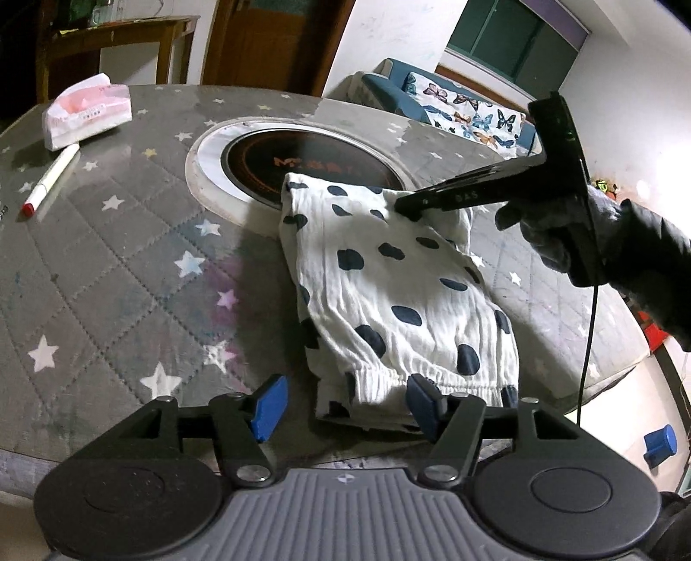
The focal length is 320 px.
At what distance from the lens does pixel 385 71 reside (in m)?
1.860

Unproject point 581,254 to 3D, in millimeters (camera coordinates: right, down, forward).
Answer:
(222, -46, 244)

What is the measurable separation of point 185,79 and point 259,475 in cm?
246.5

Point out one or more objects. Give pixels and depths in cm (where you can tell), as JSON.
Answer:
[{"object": "white marker", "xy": [52, 179]}, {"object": "sofa", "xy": [454, 103], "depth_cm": 197.1}, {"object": "tissue pack", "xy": [87, 112]}]

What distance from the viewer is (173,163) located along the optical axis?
298mm

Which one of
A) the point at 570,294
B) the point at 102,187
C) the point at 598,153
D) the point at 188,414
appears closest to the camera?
the point at 188,414

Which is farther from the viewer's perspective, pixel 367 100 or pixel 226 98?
pixel 367 100

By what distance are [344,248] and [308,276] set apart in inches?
1.71

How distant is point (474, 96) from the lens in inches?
81.86

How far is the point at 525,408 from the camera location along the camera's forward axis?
83mm

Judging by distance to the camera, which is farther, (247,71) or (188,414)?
(247,71)

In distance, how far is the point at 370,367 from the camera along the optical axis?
0.507 ft

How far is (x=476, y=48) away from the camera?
7.611 feet

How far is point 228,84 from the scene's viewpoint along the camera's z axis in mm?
1904

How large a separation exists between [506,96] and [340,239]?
11.776 feet

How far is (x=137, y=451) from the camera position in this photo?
0.197 feet

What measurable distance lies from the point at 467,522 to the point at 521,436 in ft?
0.104

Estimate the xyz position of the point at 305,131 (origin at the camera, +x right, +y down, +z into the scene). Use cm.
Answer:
(-6.4, -26.7, 44.7)
